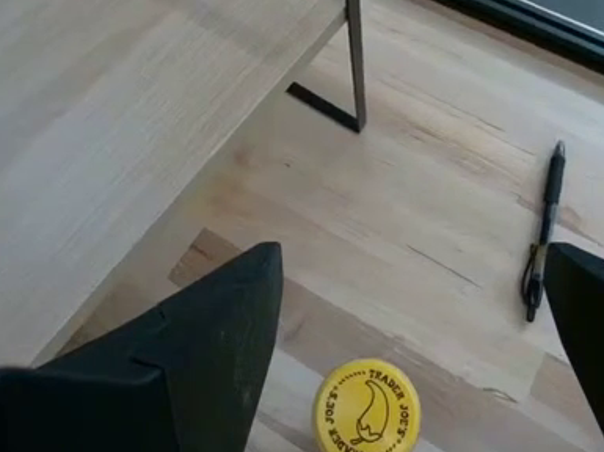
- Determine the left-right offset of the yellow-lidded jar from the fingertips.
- 1.2 cm left
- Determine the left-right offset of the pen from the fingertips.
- 11.5 cm right
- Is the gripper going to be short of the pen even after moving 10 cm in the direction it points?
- Yes
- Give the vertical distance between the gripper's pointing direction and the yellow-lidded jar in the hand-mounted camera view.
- 12.1 cm down
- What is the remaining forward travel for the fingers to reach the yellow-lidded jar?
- 8.1 cm
